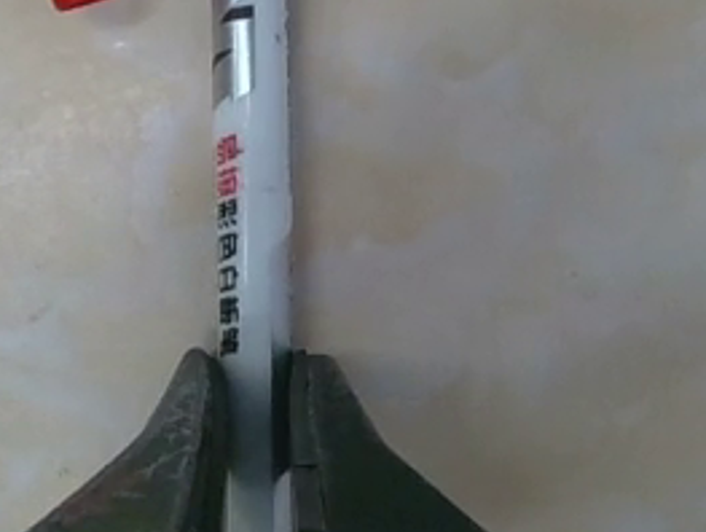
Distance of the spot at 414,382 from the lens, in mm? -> 155
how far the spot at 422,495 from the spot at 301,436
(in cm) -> 2.0
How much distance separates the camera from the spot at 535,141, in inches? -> 5.9
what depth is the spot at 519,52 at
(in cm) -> 14.6
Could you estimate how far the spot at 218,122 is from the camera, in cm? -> 13.9
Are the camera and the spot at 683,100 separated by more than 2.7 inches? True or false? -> True
